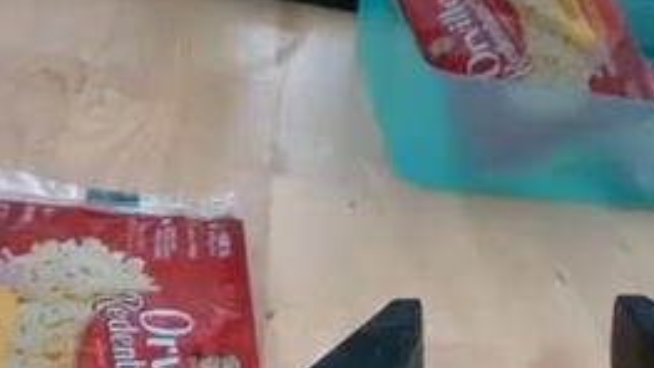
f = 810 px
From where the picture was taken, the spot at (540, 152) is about 15.2 in away.
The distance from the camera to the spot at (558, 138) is 15.0 in.
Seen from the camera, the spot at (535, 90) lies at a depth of 14.3 in.
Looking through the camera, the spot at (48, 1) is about 18.8 in away.
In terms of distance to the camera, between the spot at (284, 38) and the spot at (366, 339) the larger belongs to the spot at (284, 38).
